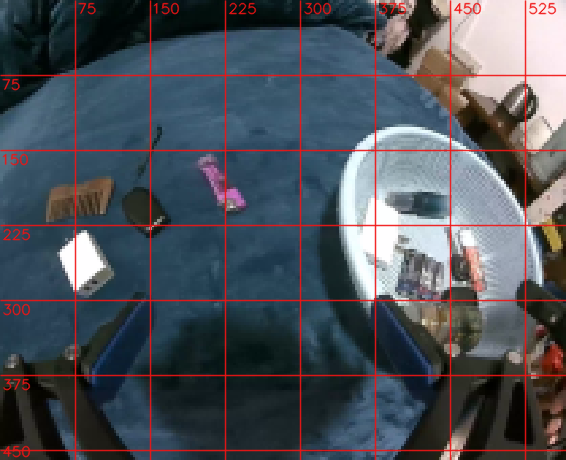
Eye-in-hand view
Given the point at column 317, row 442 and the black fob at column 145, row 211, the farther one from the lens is the black fob at column 145, row 211.
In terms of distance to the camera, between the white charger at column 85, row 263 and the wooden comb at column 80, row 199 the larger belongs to the wooden comb.
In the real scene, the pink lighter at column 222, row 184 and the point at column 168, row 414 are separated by 8.7 inches, point to point.
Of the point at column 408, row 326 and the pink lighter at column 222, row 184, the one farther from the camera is the pink lighter at column 222, row 184.
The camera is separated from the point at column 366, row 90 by 16.4 inches.
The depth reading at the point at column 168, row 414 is 6.0 inches.
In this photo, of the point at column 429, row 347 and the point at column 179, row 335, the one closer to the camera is the point at column 429, row 347.
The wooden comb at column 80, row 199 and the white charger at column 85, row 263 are 3.9 inches apart.
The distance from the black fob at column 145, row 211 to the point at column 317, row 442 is 10.3 inches.
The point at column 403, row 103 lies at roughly 16.5 inches from the camera.
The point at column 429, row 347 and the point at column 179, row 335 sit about 7.2 inches from each other.
